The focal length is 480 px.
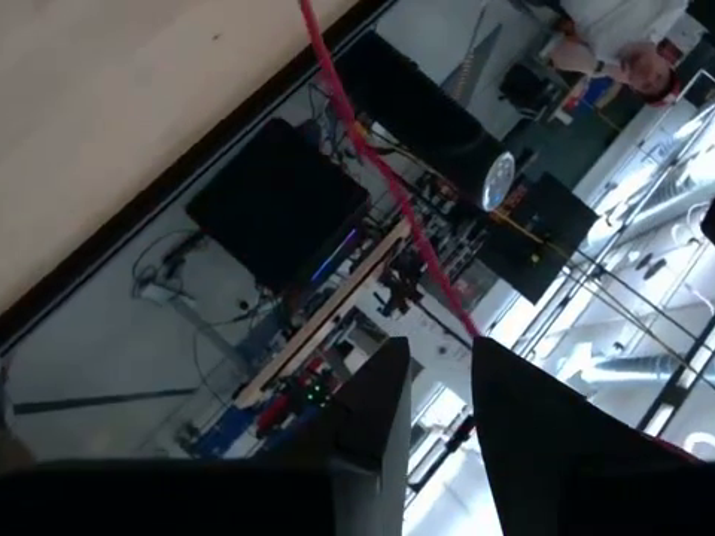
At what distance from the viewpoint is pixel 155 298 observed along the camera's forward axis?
254.5cm

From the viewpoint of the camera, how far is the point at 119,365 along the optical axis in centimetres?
283.4

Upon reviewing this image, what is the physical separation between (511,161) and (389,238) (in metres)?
1.402

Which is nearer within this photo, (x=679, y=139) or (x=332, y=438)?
(x=332, y=438)

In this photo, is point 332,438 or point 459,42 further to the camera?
point 459,42

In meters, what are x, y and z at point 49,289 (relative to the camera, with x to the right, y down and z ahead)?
(-0.250, 0.018, 0.412)

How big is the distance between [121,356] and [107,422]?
85.4 cm

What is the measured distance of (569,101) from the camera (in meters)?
5.129

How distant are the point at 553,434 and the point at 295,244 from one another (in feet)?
6.724

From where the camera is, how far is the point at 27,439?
255.8cm

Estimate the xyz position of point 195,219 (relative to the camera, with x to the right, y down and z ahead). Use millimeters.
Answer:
(-694, -209, 2150)

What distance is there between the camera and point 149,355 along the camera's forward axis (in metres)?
3.109

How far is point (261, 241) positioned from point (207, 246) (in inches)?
24.82

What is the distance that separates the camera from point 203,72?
1.249 feet

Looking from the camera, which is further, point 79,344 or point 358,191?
point 79,344

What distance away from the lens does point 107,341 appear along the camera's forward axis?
2.500 metres

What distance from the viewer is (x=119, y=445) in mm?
3963

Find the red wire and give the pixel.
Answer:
(443, 279)
